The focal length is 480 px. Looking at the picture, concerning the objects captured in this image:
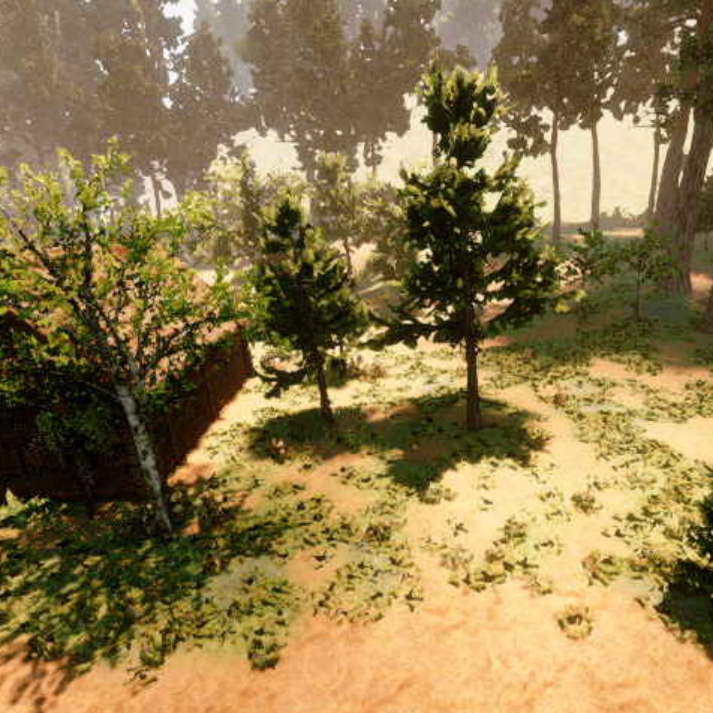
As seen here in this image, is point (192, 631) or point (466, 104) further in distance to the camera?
point (466, 104)

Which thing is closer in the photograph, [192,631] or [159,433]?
[192,631]

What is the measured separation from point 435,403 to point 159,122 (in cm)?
6427

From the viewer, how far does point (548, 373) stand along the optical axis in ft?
70.2

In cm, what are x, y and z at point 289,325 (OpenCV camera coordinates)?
(-254, -116, 1886)

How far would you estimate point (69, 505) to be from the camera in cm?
1616

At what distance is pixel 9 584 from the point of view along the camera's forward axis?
13158 mm

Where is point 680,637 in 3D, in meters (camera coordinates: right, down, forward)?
(6.25, 5.42, 8.71)

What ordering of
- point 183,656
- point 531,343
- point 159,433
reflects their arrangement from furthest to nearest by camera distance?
point 531,343, point 159,433, point 183,656

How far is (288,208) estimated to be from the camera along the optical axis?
54.6 ft

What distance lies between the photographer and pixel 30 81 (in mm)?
65933

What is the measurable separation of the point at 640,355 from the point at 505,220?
39.9 feet

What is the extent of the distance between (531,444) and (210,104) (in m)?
71.4

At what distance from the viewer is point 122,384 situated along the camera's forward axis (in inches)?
478

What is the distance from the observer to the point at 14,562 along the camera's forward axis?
13.8 metres

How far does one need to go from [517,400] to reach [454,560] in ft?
29.0

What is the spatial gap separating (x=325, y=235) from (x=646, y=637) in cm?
4695

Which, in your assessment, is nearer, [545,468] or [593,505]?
[593,505]

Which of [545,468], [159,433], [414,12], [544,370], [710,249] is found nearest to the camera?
[545,468]

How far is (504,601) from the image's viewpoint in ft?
34.1

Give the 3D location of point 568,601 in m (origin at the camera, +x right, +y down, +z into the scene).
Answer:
(4.63, 5.34, 10.02)

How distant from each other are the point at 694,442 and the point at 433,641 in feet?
35.8

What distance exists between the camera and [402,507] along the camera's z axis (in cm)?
1392
